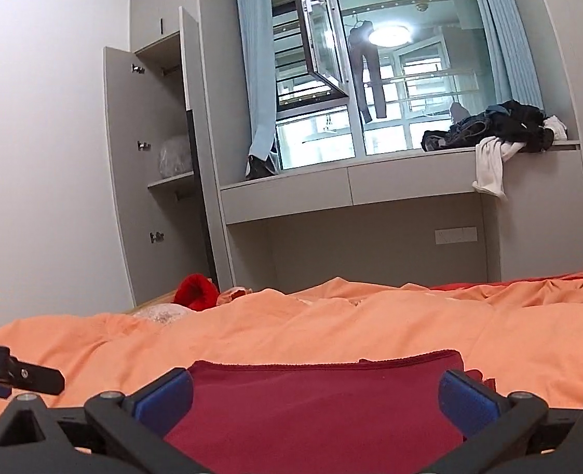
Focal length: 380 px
What's nearer the camera in this picture, pixel (315, 460) or pixel (388, 92)?
(A) pixel (315, 460)
(B) pixel (388, 92)
A
What depth does the camera see pixel (247, 158) at?
(A) 113 cm
(B) 54 cm
(C) 234 cm
C
Distance of pixel (384, 274) from the lens?
(A) 153 cm
(B) 232 cm
B
What depth would a depth sensor at the camera report for pixel (319, 114)?
(A) 514 cm
(B) 256 cm
B
